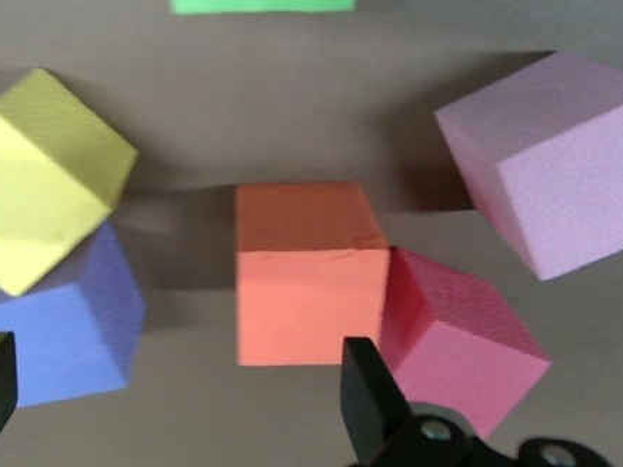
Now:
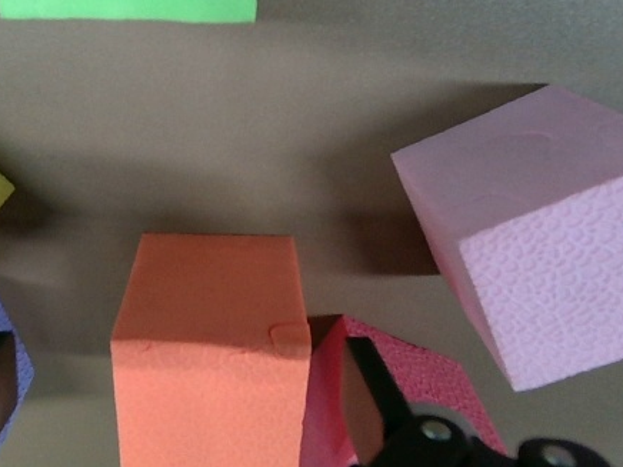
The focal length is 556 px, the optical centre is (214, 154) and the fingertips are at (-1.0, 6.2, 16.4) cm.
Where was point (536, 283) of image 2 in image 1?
[555, 193]
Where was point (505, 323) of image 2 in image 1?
[532, 225]
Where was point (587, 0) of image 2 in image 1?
out of view
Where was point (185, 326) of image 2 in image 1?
[291, 242]
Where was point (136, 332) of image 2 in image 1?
[256, 246]
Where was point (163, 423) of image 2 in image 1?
[275, 318]
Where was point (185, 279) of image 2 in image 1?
[280, 212]
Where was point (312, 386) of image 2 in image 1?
[388, 285]
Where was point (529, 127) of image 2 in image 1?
[543, 83]
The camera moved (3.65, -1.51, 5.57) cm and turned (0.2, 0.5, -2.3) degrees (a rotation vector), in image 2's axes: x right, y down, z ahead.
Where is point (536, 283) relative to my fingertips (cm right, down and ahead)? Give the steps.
In image 1: (555, 193)
Lens distortion: small
With the camera's turn undone = (555, 193) rotated by (-0.2, -0.5, 2.3) degrees = (547, 208)
Disparity in y = 208 − 283 = -75 px
Pixels from centre = 208 − 154 = 54 px
Depth = (focal length × move down − pixels from centre × move ahead) ÷ disparity = (556 × (-1.51) − 54 × 5.57) ÷ (-75) = (-839.56 − 300.78) ÷ (-75) = -1140.34 ÷ (-75) = 15.2 cm
Right of the camera = (x − centre x) × depth ÷ focal length = (536 − 214) × 15.2 ÷ 556 = 8.8 cm
Down from the camera = (y − centre y) × depth ÷ focal length = (283 − 154) × 15.2 ÷ 556 = 3.5 cm
Offset = (right, down, depth) − fingertips = (8.8, 3.5, 15.2) − (-1.0, 6.2, 16.4) = (9.8, -2.7, -1.2) cm
Between the fingers? no
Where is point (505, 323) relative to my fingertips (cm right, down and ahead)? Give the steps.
In image 1: (532, 225)
Lens distortion: small
With the camera's turn undone = (532, 225) rotated by (-0.2, -0.5, 2.3) degrees = (523, 239)
Disparity in y = 239 − 323 = -84 px
Pixels from centre = 239 − 154 = 85 px
Depth = (focal length × move down − pixels from centre × move ahead) ÷ disparity = (556 × (-1.51) − 85 × 5.57) ÷ (-84) = (-839.56 − 473.45) ÷ (-84) = -1313.01 ÷ (-84) = 15.6 cm
Right of the camera = (x − centre x) × depth ÷ focal length = (505 − 214) × 15.6 ÷ 556 = 8.2 cm
Down from the camera = (y − centre y) × depth ÷ focal length = (323 − 154) × 15.6 ÷ 556 = 4.7 cm
Offset = (right, down, depth) − fingertips = (8.2, 4.7, 15.6) − (-1.0, 6.2, 16.4) = (9.2, -1.5, -0.8) cm
Between the fingers? no
